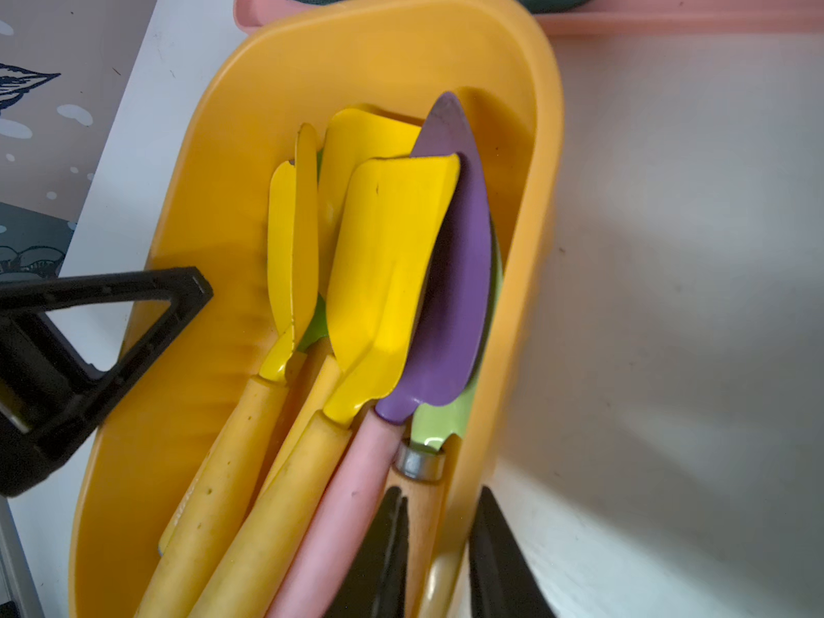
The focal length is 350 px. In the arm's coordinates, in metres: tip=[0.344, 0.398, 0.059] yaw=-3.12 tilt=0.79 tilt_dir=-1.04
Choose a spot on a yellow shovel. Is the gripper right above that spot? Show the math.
Yellow shovel: at (400, 191)
Where the gripper would land: (486, 469)
Offset right in the image ≈ -0.017 m
Offset up in the image ≈ 0.092 m
Image right, in the arm's axes = (cos(yaw), sin(yaw)) = (cos(-3.12), sin(-3.12)) = (-1.000, -0.022)
Image up, in the arm's axes = (-sin(yaw), cos(yaw)) = (0.022, -1.000)
Move = offset right × image right + offset up × image up = -0.017 × (-1.000, -0.022) + 0.092 × (0.022, -1.000) = (0.019, -0.092) m
New position = tip + move = (0.344, 0.398) + (0.019, -0.092) = (0.363, 0.306) m
Distance to move = √(0.019² + (-0.092)²) = 0.094 m
Lined up (within 0.02 m)? 0.094 ≥ 0.02, so no
